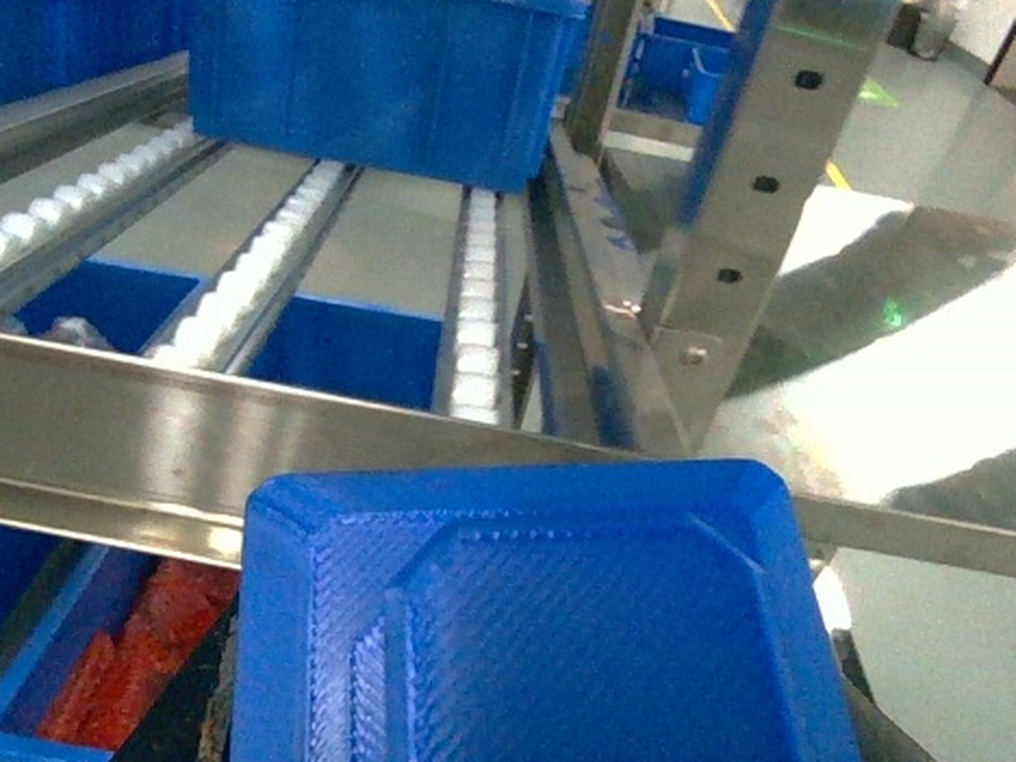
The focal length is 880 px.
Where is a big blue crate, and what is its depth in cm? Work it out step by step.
Location: (532, 684)
Endpoints: (237, 687), (839, 687)
Apparent size = 839 - 237 = 602 px
True size ≈ 4.4 cm
Depth = focal length * true size / apparent size = 880 * 4.4 / 602 = 6.4 cm
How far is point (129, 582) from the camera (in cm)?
90.2
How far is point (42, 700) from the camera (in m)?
0.718
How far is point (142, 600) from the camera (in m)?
0.920
